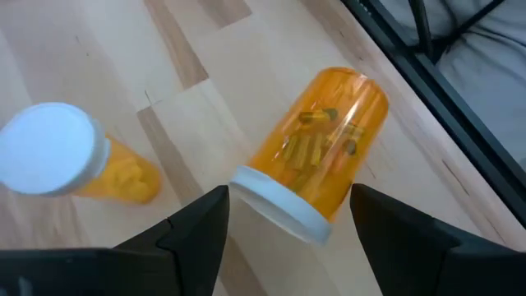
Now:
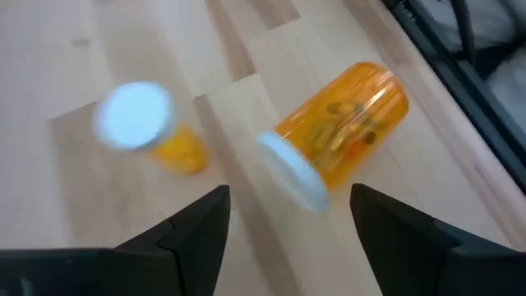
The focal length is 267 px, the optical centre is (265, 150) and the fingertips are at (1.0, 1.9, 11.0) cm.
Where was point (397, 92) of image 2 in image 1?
[376, 95]
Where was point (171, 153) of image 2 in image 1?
[112, 180]
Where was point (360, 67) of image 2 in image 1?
[332, 72]
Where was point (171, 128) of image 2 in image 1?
[104, 154]
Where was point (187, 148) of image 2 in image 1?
[134, 171]
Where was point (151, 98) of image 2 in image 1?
[70, 122]
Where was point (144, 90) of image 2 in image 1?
[58, 113]
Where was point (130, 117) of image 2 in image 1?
[40, 151]
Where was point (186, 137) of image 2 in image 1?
[132, 158]
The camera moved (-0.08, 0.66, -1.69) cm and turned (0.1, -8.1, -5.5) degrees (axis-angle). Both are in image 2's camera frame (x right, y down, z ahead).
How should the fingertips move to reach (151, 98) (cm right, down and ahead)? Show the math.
Match in image 1: (70, 122)
Lens distortion: small
Without the rotation = (70, 122) rotated by (-0.1, 8.1, 5.5) degrees = (126, 110)
Shift in x = 126 − 151 = -25 px
Pixels from centre = 126 − 265 = -139 px
Depth = (focal length × move right − pixels from centre × move ahead) / shift = (267 × (-0.08) − (-139) × (-1.69)) / (-25) = (-21.36 − 234.91) / (-25) = -256.27 / (-25) = 10.3 cm
Right of the camera = (x − centre x) × depth / focal length = (151 − 265) × 10.3 / 267 = -4.4 cm
Down from the camera = (y − centre y) × depth / focal length = (98 − 150) × 10.3 / 267 = -2.0 cm
From the fingertips = (right, down, depth) − fingertips = (-4.4, -2.0, 10.3) − (1.0, 1.9, 11.0) = (-5.4, -3.9, -0.7) cm
Is that point where the fingertips would close? no
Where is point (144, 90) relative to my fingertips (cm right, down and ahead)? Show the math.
Match in image 1: (58, 113)
Lens distortion: small
Without the rotation = (58, 113) rotated by (-0.1, 8.1, 5.5) degrees = (117, 101)
Shift in x = 117 − 144 = -27 px
Pixels from centre = 117 − 265 = -148 px
Depth = (focal length × move right − pixels from centre × move ahead) / shift = (267 × (-0.08) − (-148) × (-1.69)) / (-27) = (-21.36 − 250.12) / (-27) = -271.48 / (-27) = 10.1 cm
Right of the camera = (x − centre x) × depth / focal length = (144 − 265) × 10.1 / 267 = -4.6 cm
Down from the camera = (y − centre y) × depth / focal length = (90 − 150) × 10.1 / 267 = -2.3 cm
From the fingertips = (right, down, depth) − fingertips = (-4.6, -2.3, 10.1) − (1.0, 1.9, 11.0) = (-5.6, -4.2, -0.9) cm
Is that point where the fingertips would close? no
